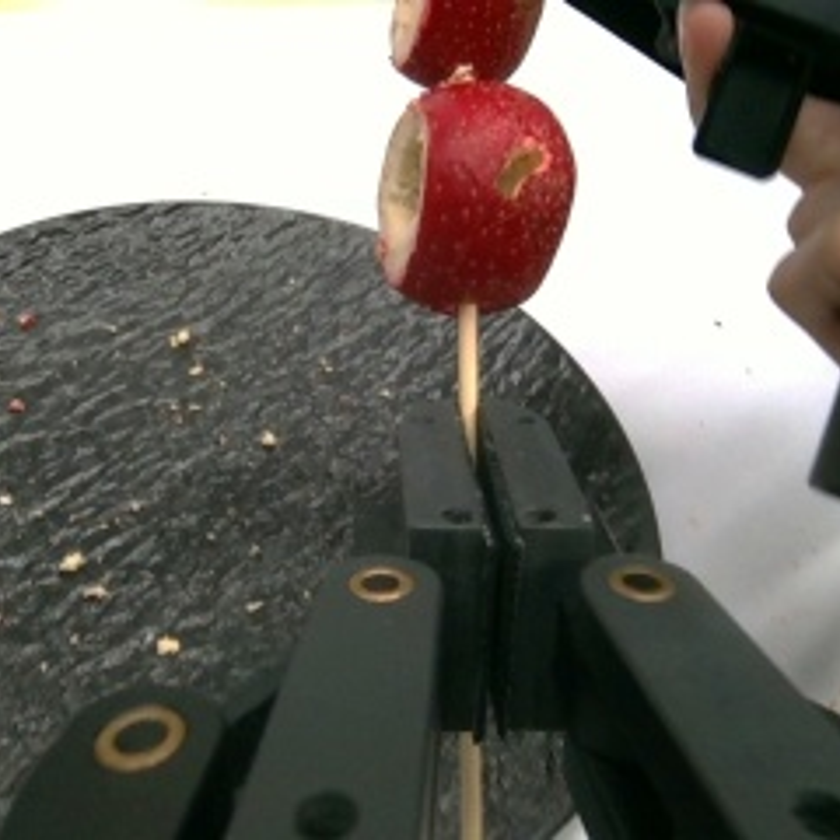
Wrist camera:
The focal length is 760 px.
the cored red fruit at pixel (477, 162) real width (centimetres)	2.5
